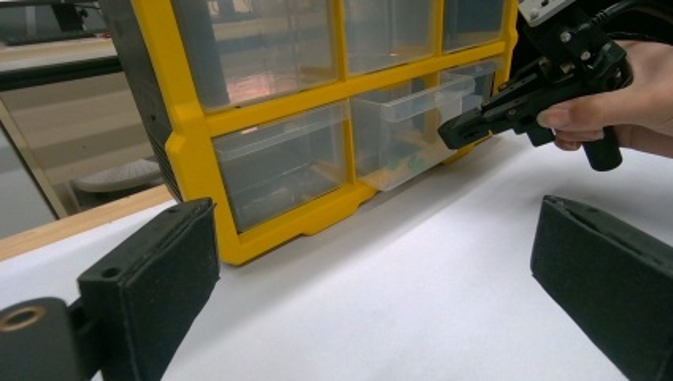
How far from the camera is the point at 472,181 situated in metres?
0.363

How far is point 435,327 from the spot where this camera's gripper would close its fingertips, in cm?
13.5

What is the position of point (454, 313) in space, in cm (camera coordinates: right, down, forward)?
(7.5, 7.9, 21.9)

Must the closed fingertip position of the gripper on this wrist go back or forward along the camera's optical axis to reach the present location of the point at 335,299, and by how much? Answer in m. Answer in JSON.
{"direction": "forward", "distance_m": 0.124}

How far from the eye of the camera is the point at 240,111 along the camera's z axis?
231 mm

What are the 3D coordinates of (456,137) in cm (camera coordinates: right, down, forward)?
(10.9, -4.8, 31.4)

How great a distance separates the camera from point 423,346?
20.1cm

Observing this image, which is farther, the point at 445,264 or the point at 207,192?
the point at 445,264

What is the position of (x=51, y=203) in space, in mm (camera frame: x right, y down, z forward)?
(-949, 45, 1134)

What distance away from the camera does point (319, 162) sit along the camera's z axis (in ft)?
0.990

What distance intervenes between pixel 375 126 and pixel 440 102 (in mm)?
77

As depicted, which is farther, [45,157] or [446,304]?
[45,157]

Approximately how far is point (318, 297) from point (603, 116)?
23.7 centimetres

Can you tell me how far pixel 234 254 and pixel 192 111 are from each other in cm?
11.0

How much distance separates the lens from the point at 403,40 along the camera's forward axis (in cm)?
31.5

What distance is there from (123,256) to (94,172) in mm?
1355

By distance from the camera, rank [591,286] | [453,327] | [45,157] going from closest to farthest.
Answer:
[591,286] → [453,327] → [45,157]

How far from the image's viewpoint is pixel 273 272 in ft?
0.877

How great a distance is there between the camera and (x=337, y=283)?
25.2 cm

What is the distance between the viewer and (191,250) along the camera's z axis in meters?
0.081

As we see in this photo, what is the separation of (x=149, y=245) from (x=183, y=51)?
16.3cm

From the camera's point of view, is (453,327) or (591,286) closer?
(591,286)

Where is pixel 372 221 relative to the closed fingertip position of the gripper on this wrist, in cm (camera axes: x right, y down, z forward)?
(2.2, 2.1, 20.2)

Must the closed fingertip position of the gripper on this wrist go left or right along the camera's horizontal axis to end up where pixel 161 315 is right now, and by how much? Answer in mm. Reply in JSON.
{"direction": "left", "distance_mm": 45}

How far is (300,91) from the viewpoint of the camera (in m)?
0.261

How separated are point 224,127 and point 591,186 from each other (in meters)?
0.343

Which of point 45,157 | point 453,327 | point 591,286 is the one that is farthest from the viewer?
point 45,157
